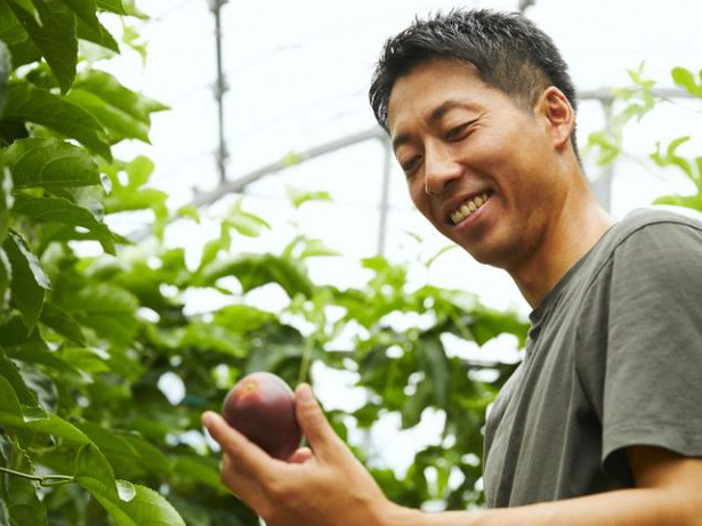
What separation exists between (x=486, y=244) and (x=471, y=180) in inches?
3.3

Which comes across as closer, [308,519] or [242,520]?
[308,519]

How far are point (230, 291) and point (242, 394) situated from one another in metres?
1.86

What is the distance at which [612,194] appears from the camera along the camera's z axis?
709 centimetres

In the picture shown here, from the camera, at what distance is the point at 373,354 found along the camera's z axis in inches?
115

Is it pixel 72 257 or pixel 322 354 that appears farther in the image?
pixel 322 354

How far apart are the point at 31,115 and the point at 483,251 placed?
62cm

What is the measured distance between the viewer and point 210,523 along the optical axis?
2888 millimetres

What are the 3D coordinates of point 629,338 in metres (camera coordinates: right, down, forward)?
(0.26, 0.07, 1.07)

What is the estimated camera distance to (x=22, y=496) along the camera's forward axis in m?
1.30

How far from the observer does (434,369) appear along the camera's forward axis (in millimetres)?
2820

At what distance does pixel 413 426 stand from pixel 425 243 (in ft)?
1.48

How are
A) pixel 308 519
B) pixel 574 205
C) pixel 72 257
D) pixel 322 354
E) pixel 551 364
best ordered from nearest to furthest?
pixel 308 519
pixel 551 364
pixel 574 205
pixel 72 257
pixel 322 354

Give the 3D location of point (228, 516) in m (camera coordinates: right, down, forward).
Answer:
(-0.31, 0.64, 2.91)

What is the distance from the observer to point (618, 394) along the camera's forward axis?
3.45 feet

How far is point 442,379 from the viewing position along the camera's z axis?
2.82 metres

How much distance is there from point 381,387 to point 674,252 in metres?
1.89

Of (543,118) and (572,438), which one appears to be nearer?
(572,438)

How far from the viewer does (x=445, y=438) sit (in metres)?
2.91

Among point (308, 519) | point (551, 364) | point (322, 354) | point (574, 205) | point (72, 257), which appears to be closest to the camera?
point (308, 519)

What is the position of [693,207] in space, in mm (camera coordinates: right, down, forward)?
(623, -102, 2103)

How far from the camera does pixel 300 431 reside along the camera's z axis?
3.73ft

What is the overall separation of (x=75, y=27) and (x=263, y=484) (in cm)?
46
